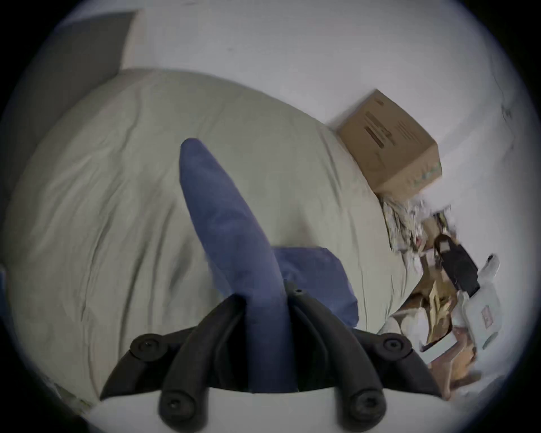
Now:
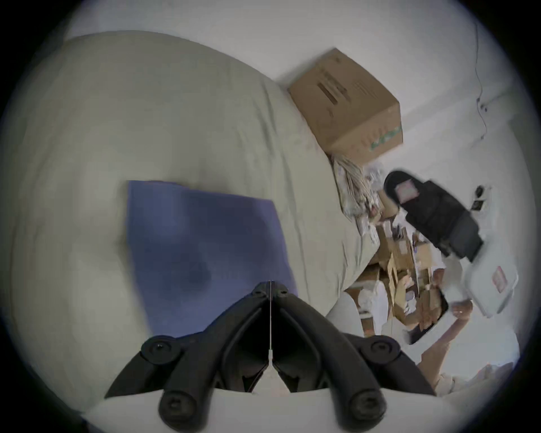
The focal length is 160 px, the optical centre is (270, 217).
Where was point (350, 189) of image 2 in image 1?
[397, 227]
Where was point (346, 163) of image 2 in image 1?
[393, 203]
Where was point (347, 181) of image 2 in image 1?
[394, 220]
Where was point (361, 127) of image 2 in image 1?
[405, 169]
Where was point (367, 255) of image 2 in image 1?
[410, 285]
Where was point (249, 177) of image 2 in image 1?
[329, 233]
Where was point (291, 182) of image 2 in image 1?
[355, 231]
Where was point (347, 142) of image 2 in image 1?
[394, 182]
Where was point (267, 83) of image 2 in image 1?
[323, 132]
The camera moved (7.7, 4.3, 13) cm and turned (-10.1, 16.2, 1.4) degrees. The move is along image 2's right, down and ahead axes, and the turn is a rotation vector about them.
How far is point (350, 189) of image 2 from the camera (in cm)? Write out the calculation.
Match in image 1: (397, 227)
Lens distortion: too large to triangulate
Estimated depth ≈ 69.9 cm
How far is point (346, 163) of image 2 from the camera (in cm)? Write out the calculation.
Match in image 1: (393, 203)
Lens distortion: too large to triangulate
Estimated depth ≈ 73.2 cm
